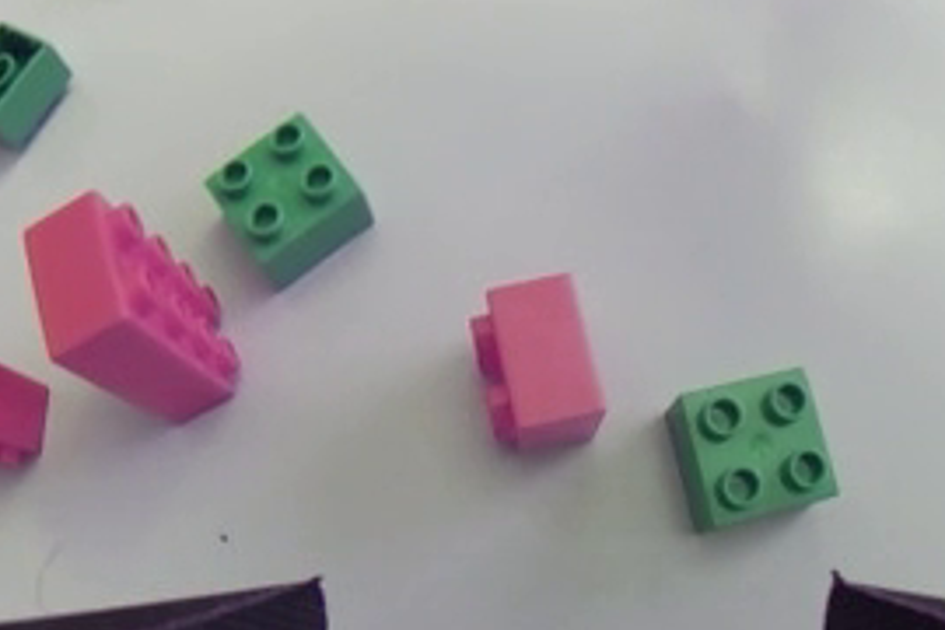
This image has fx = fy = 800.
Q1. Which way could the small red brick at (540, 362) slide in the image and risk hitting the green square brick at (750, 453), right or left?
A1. Right

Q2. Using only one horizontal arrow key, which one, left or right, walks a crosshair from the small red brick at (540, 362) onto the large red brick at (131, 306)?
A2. Left

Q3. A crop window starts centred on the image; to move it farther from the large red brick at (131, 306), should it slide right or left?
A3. Right

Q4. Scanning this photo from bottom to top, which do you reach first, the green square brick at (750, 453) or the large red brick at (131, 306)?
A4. The green square brick

